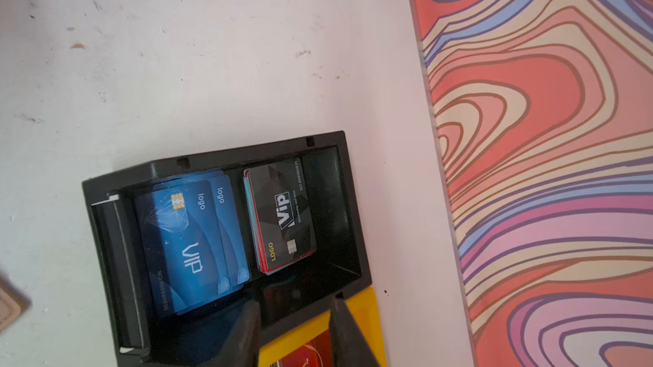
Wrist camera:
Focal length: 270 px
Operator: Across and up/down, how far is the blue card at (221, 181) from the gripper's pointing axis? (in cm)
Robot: left by 6.0; down by 2.7
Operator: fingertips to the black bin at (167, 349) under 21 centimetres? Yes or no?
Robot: Yes.
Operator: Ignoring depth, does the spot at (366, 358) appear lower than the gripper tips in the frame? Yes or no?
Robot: Yes.
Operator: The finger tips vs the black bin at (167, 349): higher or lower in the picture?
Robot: Higher.
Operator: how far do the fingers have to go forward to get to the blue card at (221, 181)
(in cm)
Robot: 13.2
